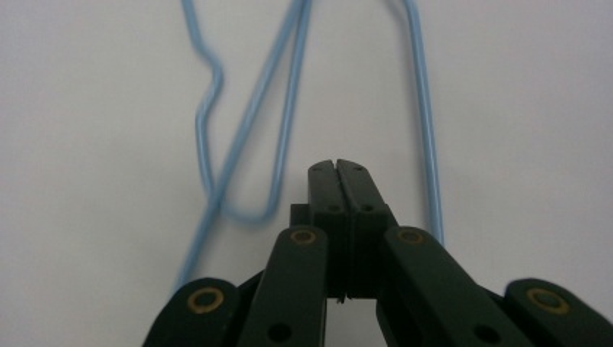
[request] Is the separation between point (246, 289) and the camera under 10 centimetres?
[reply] yes
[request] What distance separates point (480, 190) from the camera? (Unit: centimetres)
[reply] 12.7 centimetres
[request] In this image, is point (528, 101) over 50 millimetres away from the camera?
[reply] yes
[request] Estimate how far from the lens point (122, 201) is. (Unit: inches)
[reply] 5.6 inches
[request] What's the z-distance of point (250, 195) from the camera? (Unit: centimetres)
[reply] 13.7 centimetres
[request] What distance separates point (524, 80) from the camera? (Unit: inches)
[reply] 5.2 inches
